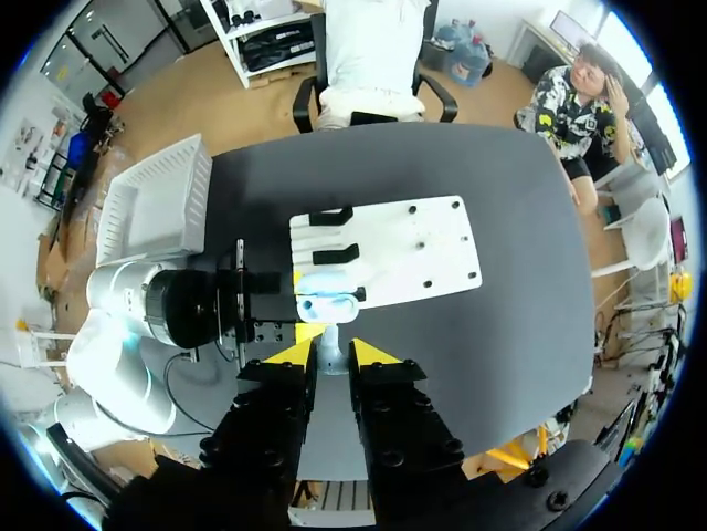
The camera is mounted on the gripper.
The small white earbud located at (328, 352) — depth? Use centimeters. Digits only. 9.7
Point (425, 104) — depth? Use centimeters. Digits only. 131.2
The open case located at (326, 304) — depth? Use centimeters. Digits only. 18.6
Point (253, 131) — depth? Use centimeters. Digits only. 135.3
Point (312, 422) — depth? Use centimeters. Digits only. 31.3
